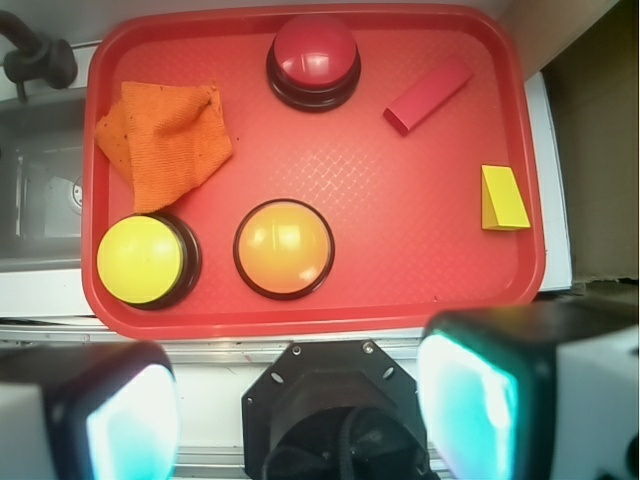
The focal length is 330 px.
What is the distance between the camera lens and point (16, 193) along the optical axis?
0.326 metres

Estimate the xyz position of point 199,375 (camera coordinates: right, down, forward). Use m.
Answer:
(-0.100, 0.125, 0.312)

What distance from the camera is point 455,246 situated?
1.031 feet

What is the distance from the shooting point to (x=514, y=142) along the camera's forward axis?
0.312 metres

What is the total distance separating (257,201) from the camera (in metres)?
0.318

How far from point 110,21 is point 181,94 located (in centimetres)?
12.4

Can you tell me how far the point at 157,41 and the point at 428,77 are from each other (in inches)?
11.15

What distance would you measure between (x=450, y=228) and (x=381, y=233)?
0.068m

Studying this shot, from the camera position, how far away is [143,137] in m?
0.287

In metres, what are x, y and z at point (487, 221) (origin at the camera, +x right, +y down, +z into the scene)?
(0.176, -0.022, 0.311)

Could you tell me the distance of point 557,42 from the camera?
0.875 ft

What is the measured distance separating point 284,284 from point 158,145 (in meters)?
0.169

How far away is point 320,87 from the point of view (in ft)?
1.005

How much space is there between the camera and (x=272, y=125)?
0.325 metres

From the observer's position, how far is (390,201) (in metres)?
0.318

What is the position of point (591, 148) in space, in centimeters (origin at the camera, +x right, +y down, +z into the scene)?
(28.0, -9.4, 29.5)

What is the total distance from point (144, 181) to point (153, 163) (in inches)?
0.72

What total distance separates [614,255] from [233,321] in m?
0.352
